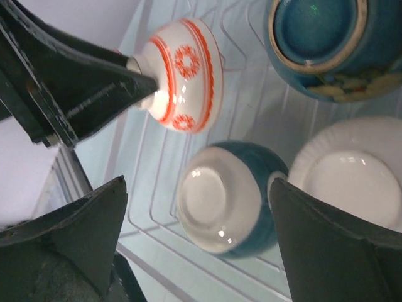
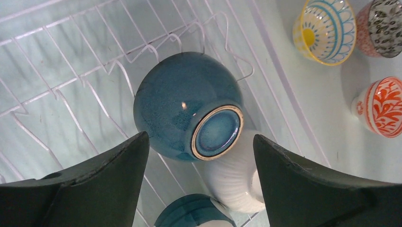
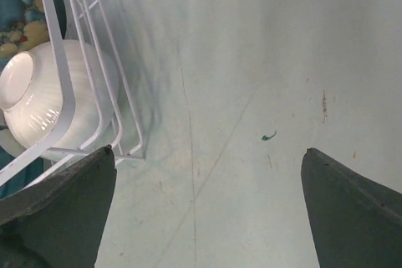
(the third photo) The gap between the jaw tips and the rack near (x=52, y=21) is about 0.19 m.
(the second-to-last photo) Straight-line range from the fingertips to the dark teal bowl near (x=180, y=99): 0.05 m.
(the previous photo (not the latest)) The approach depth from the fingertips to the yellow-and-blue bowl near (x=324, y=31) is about 0.27 m.
